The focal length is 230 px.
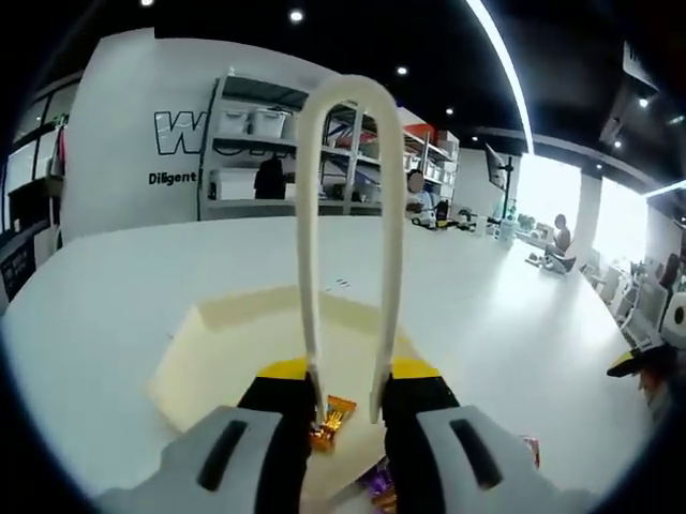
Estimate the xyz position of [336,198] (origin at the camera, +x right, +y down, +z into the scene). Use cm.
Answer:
(-14.5, -73.6, 276.6)

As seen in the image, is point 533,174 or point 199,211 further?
point 533,174

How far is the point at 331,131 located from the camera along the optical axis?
8.726 feet

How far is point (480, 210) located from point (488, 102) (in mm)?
2374

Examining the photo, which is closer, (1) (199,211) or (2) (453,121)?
(1) (199,211)

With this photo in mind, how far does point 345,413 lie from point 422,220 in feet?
3.500

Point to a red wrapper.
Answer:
(536,450)

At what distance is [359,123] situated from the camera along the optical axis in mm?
2134

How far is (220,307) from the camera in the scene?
0.196 metres

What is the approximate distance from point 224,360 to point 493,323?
342 millimetres

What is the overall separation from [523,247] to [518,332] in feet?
3.796

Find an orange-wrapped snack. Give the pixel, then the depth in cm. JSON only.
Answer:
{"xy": [330, 420], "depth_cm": 11.4}

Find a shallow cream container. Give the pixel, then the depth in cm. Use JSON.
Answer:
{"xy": [214, 348], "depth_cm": 16.5}

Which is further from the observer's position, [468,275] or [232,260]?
[468,275]

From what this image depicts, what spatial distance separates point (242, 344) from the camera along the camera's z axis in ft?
0.596

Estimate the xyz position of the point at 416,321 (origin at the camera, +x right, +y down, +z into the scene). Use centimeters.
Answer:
(8.8, 8.2, 27.3)

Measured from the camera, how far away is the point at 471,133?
4.132 meters

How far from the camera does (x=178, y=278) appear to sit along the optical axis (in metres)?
0.281

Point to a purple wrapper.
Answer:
[377, 484]

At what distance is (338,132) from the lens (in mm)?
2711

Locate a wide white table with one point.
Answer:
(97, 311)

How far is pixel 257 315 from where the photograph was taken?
21.9cm
